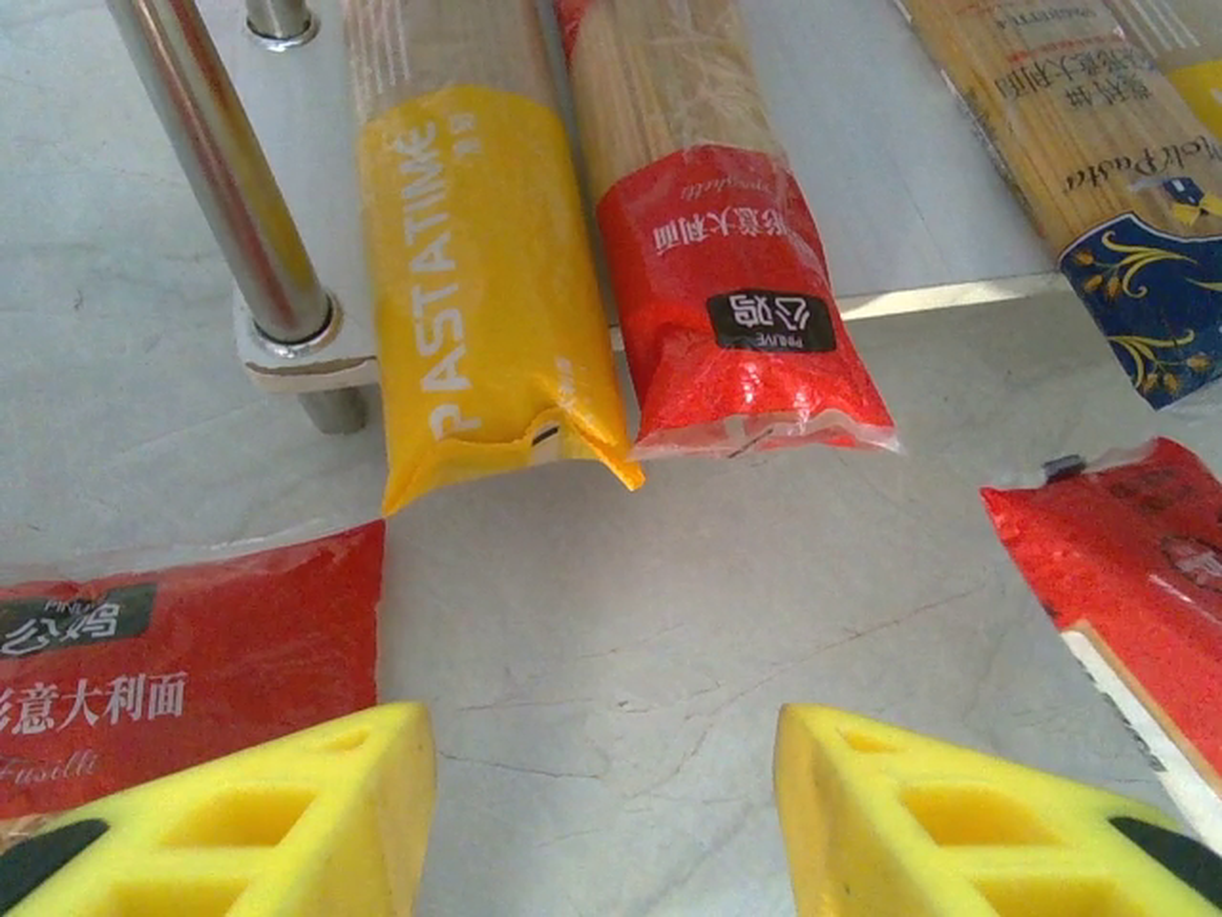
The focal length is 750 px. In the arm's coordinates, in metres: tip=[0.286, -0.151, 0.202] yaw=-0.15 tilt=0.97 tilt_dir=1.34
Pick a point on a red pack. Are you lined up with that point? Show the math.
Red pack: at (138, 677)
Where the gripper would land, going straight down: (543, 828)
Gap right in the image ≈ -0.123 m
Gap up in the image ≈ 0.037 m
Image right, in the arm's axes = (cos(yaw), sin(yaw)) = (cos(-0.15), sin(-0.15)) = (0.989, -0.149)
Image up, in the arm's axes = (-sin(yaw), cos(yaw)) = (0.149, 0.989)
Move = gap right × image right + gap up × image up = -0.123 × (0.989, -0.149) + 0.037 × (0.149, 0.989) = (-0.116, 0.055) m
New position = tip + move = (0.286, -0.151) + (-0.116, 0.055) = (0.170, -0.096) m
Length of the move = √((-0.116)² + 0.055²) = 0.128 m
Lined up (within 0.02 m)? 0.128 ≥ 0.02, so no
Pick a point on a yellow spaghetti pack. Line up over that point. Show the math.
Yellow spaghetti pack: at (493, 344)
Where the gripper would land, going straight down: (543, 828)
Gap right in the image ≈ -0.022 m
Gap up in the image ≈ 0.120 m
Image right, in the arm's axes = (cos(yaw), sin(yaw)) = (cos(-0.15), sin(-0.15)) = (0.989, -0.149)
Image up, in the arm's axes = (-sin(yaw), cos(yaw)) = (0.149, 0.989)
Move = gap right × image right + gap up × image up = -0.022 × (0.989, -0.149) + 0.120 × (0.149, 0.989) = (-0.004, 0.122) m
New position = tip + move = (0.286, -0.151) + (-0.004, 0.122) = (0.282, -0.029) m
Length of the move = √((-0.004)² + 0.122²) = 0.122 m
Lined up to begin with (within 0.02 m)? 0.122 ≥ 0.02, so no
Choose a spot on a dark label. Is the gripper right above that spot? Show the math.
Dark label: at (753, 319)
Where the gripper would land, going straight down: (543, 828)
Gap right in the image ≈ 0.053 m
Gap up in the image ≈ 0.129 m
Image right, in the arm's axes = (cos(yaw), sin(yaw)) = (cos(-0.15), sin(-0.15)) = (0.989, -0.149)
Image up, in the arm's axes = (-sin(yaw), cos(yaw)) = (0.149, 0.989)
Move = gap right × image right + gap up × image up = 0.053 × (0.989, -0.149) + 0.129 × (0.149, 0.989) = (0.072, 0.120) m
New position = tip + move = (0.286, -0.151) + (0.072, 0.120) = (0.358, -0.031) m
Length of the move = √(0.072² + 0.120²) = 0.140 m
Lined up (within 0.02 m)? 0.140 ≥ 0.02, so no
